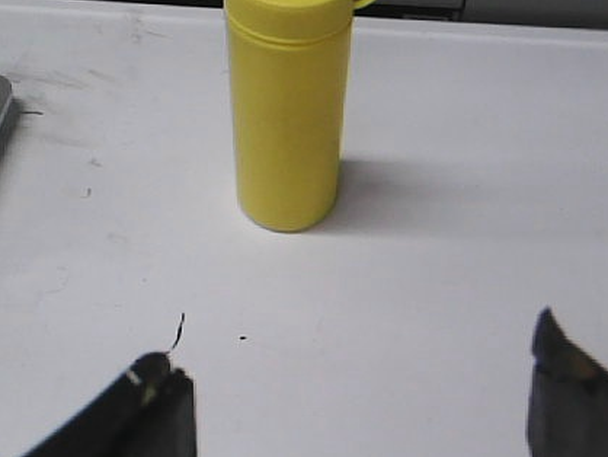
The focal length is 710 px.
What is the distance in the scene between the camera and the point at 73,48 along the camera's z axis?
1.777 feet

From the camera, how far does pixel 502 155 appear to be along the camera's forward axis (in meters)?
0.491

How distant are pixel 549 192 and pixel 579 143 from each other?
0.057 meters

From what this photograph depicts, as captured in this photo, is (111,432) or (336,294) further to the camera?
(336,294)

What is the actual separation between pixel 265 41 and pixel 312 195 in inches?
4.62

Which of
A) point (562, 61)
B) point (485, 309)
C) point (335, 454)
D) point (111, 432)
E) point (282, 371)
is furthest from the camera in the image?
point (562, 61)

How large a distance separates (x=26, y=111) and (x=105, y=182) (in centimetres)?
8.8

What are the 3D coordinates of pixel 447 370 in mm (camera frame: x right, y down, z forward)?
(78, 77, 388)

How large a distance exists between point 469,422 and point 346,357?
0.236 feet

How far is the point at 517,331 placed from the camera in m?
0.405

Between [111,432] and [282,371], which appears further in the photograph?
[282,371]

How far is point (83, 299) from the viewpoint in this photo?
0.411m

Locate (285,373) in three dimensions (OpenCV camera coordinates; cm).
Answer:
(-0.9, 7.7, 38.5)

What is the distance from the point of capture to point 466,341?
0.399m

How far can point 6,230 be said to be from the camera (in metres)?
0.438

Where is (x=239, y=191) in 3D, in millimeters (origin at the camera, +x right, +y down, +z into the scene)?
(-39, -23, 438)

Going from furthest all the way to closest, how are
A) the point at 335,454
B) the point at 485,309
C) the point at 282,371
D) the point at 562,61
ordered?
the point at 562,61 > the point at 485,309 > the point at 282,371 > the point at 335,454

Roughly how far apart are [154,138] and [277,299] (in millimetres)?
152

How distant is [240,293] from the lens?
0.415 meters

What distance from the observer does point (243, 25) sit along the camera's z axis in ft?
1.075

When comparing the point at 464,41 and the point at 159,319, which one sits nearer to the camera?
the point at 159,319

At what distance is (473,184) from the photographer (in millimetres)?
474

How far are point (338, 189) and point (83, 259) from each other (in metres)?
0.161
